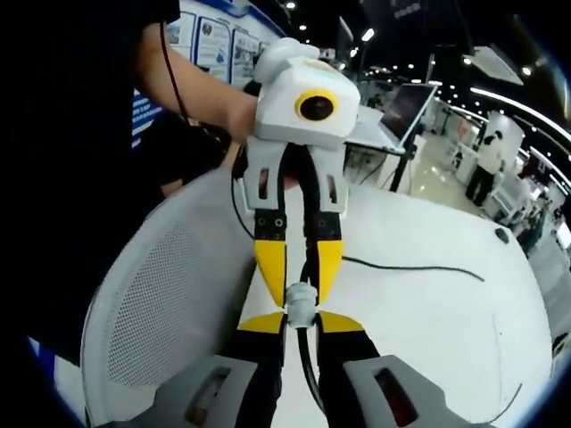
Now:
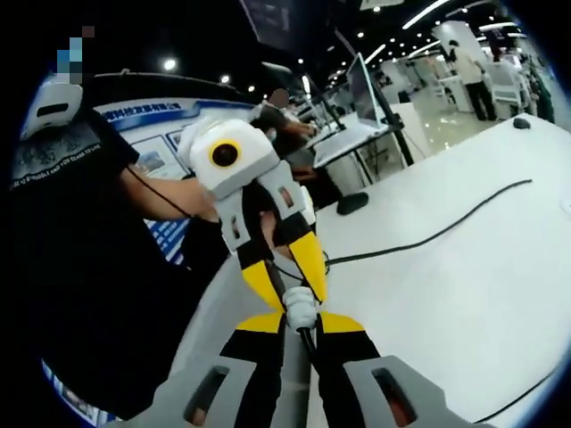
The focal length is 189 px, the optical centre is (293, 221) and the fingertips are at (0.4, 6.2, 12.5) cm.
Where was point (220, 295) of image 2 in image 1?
[168, 225]
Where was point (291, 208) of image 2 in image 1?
[333, 204]
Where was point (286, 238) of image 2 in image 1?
[316, 232]
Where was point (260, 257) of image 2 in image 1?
[278, 233]
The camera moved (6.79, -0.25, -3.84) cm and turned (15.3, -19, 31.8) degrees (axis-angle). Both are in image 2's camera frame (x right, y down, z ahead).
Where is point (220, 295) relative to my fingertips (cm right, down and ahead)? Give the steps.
Match in image 1: (168, 225)
Lens distortion: too large to triangulate
Depth: about 27.9 cm
Right of the camera: about -12.0 cm
Down from the camera: about 12.3 cm
From the fingertips = (right, down, depth) - fingertips = (-12.0, 12.3, 27.9) - (0.4, 6.2, 12.5) = (-12.4, 6.1, 15.4) cm
Would the fingertips close on that exact spot? no
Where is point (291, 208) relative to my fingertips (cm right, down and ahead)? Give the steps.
Match in image 1: (333, 204)
Lens distortion: small
Without the rotation = (333, 204) rotated by (-15.3, 19, -31.8) degrees = (399, 214)
Parallax in x = 399 - 291 = 108 px
Pixels from centre = 399 - 293 = 106 px
Depth = (focal length * move right - pixels from centre * move ahead) / parallax = (189 * 6.79 - 106 * (-3.84)) / 108 = (1283.31 - (-407.04)) / 108 = 1690.35 / 108 = 15.7 cm
Right of the camera = (x - centre x) * depth / focal length = (291 - 293) * 15.7 / 189 = -0.2 cm
Down from the camera = (y - centre y) * depth / focal length = (208 - 221) * 15.7 / 189 = -1.1 cm
From the fingertips = (right, down, depth) - fingertips = (-0.2, -1.1, 15.7) - (0.4, 6.2, 12.5) = (-0.6, -7.3, 3.2) cm
Would the fingertips close on that exact spot? no
